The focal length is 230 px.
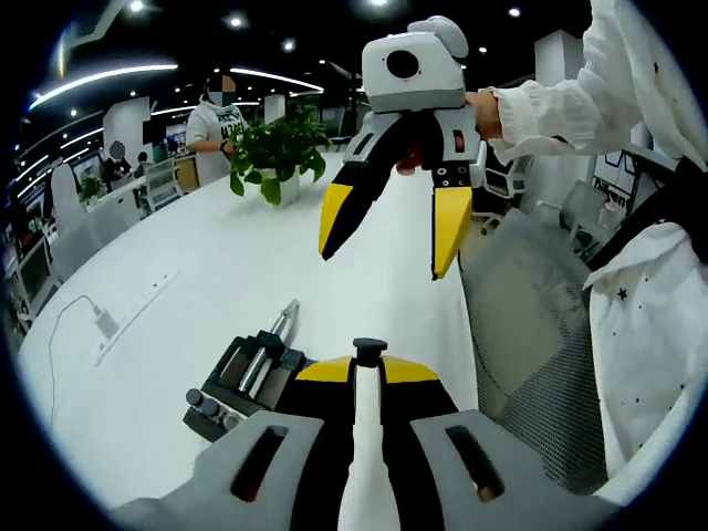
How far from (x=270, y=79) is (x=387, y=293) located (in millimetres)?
6196

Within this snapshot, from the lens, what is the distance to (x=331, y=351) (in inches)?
11.05

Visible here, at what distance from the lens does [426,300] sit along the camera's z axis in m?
0.37

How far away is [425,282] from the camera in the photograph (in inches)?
16.08

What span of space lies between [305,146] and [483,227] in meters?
2.35

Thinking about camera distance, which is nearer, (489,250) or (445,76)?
(445,76)

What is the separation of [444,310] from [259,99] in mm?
6444

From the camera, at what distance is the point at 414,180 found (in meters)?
1.07

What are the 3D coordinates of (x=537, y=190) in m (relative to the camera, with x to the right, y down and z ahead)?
(1.905, -0.738, 1.951)

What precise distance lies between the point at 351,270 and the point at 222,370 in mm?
281

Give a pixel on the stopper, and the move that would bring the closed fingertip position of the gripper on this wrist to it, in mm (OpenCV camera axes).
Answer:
(367, 350), offset (-1, -10, 2)

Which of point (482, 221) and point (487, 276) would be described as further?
point (482, 221)

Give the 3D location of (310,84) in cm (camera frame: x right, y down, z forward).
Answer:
(-125.6, -420.2, 441.3)

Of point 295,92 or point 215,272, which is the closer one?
point 215,272

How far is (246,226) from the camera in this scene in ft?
1.94

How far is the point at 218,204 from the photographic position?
769 millimetres

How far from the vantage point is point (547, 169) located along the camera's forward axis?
1.79m

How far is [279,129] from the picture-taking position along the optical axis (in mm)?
585
